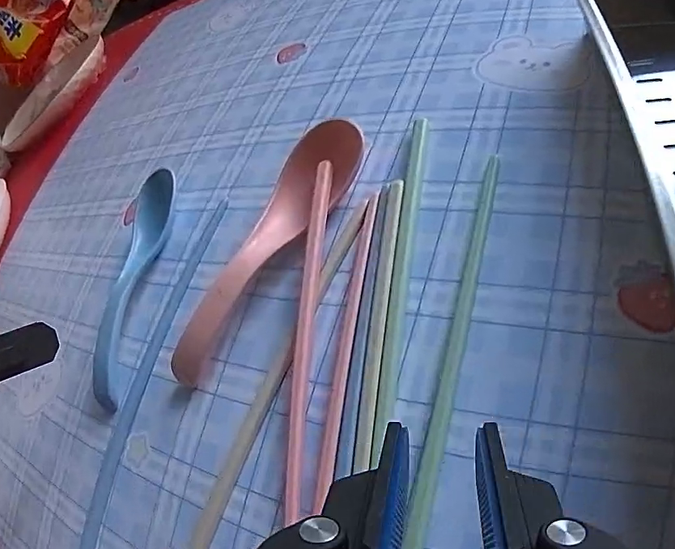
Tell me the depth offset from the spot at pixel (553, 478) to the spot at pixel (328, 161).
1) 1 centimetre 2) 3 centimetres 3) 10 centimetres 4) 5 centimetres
3)
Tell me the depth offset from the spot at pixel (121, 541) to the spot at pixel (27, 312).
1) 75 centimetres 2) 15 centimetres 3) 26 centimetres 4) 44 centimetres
2)
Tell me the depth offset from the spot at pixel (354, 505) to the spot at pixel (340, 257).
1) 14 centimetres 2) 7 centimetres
1)
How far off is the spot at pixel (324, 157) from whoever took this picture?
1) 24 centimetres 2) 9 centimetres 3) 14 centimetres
1)
